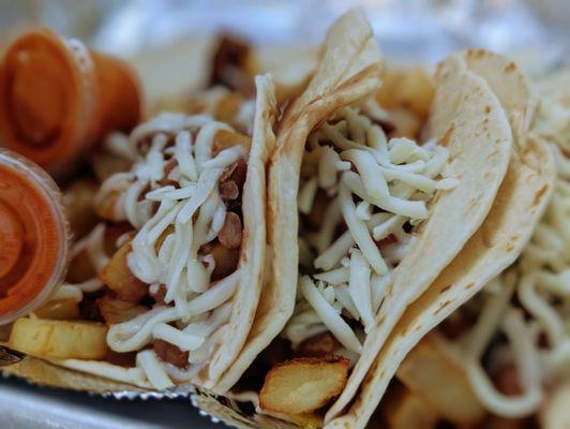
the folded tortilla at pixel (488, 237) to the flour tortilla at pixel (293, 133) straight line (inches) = 2.7
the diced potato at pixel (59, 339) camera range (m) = 0.307
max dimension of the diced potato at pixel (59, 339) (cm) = 2.9
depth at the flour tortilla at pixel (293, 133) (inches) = 11.7
